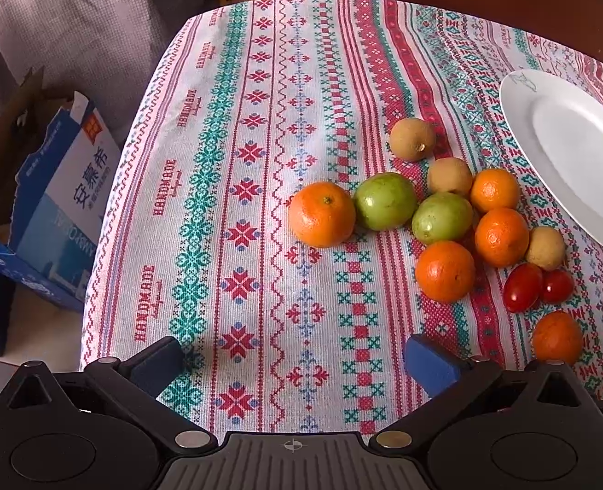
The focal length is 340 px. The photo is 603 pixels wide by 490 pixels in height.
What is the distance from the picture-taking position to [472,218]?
0.168 metres

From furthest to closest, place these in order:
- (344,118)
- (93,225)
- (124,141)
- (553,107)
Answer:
(124,141) > (93,225) > (553,107) > (344,118)

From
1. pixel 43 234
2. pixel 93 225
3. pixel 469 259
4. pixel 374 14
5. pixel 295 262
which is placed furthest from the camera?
pixel 93 225

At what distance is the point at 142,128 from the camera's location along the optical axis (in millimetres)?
223

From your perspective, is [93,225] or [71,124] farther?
[93,225]

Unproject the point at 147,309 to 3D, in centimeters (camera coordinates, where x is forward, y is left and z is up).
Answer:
(16.0, 7.8, -3.2)

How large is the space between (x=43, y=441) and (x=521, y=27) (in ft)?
1.669

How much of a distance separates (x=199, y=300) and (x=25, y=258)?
297mm

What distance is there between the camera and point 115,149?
18.12 inches

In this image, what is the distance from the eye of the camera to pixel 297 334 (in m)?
0.157

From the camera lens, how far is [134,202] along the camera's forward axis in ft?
0.613

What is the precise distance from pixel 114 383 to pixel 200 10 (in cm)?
53.9

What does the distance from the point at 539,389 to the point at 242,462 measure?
7.5cm

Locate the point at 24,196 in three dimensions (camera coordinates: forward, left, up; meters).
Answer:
(0.283, 0.302, 0.056)

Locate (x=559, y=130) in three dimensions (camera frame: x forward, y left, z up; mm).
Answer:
(226, -226, 102)

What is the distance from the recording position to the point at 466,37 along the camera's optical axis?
0.287 m

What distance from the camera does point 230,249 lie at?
0.178 metres

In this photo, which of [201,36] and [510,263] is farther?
[201,36]

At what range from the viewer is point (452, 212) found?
0.162m

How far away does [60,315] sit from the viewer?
483mm

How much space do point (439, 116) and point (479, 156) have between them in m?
0.043

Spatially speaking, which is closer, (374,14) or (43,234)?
(374,14)

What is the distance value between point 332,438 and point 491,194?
164 mm
